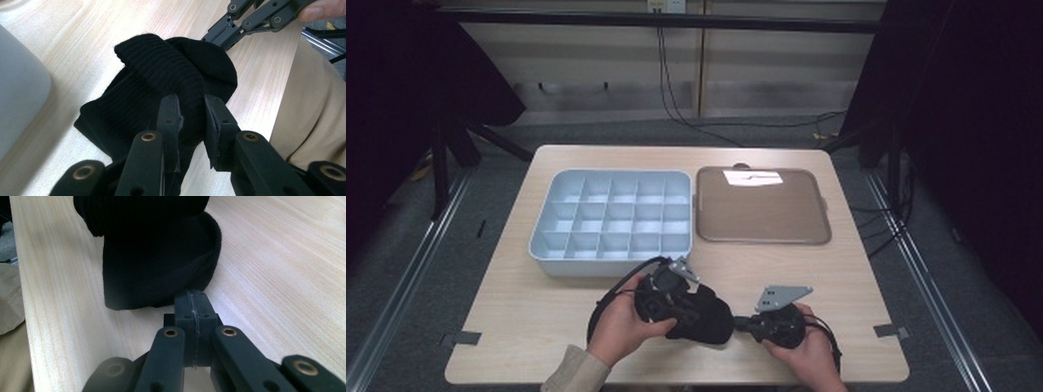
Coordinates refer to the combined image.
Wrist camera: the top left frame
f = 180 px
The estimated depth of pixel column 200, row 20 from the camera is 7.8 inches.
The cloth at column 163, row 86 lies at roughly 4.3 inches from the camera.
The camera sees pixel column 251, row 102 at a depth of 7.3 inches.
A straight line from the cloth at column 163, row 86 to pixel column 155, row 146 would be 2.0 inches long.
